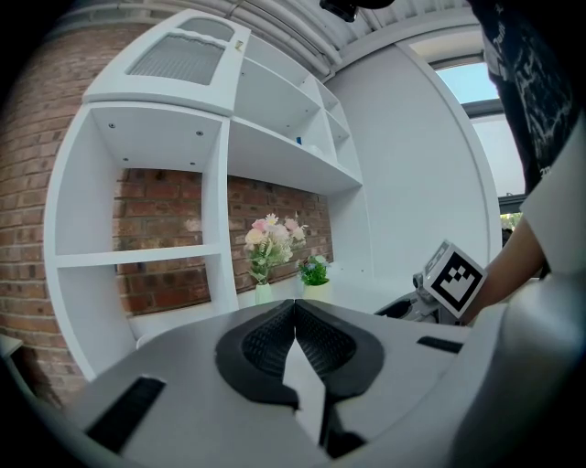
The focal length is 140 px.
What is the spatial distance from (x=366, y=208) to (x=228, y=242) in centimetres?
70.4

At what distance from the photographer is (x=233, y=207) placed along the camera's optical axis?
20.50 inches

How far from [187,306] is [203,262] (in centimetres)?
16.5

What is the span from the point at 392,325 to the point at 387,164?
797 millimetres

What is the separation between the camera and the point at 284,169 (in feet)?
1.52

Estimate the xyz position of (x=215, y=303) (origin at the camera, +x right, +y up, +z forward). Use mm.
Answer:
(-192, -171, 295)

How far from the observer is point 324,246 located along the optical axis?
927mm

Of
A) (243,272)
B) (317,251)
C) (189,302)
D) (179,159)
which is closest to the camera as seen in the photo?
(179,159)

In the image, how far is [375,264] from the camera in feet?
2.18

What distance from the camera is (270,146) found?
0.33m

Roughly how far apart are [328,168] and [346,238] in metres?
0.44

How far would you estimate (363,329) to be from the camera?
0.06 m

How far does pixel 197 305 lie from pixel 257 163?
48.1 centimetres

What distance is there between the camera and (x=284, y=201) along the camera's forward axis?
708 mm

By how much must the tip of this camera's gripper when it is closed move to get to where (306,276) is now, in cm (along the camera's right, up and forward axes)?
(3.8, -9.9, 37.0)

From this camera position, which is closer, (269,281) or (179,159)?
(179,159)

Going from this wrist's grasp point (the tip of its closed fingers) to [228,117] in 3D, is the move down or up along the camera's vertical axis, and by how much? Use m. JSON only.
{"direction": "up", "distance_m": 0.283}

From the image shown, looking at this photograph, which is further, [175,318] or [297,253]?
[297,253]

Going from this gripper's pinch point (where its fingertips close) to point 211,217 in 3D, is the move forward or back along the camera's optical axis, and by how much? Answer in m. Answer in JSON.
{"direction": "forward", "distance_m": 0.133}

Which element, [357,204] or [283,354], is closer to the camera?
[283,354]

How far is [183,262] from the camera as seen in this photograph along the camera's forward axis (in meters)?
0.38

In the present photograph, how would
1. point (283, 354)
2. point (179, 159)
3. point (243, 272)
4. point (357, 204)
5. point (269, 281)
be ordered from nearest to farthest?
point (283, 354)
point (179, 159)
point (243, 272)
point (269, 281)
point (357, 204)

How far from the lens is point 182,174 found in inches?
15.37

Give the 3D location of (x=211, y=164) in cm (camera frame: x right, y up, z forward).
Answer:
(-17.5, 14.7, 25.1)

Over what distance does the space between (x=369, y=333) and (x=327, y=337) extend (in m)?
0.03

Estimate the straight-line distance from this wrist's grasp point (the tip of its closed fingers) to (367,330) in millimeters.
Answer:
60

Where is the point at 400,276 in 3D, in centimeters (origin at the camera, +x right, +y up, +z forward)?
(53.9, -21.5, 57.9)
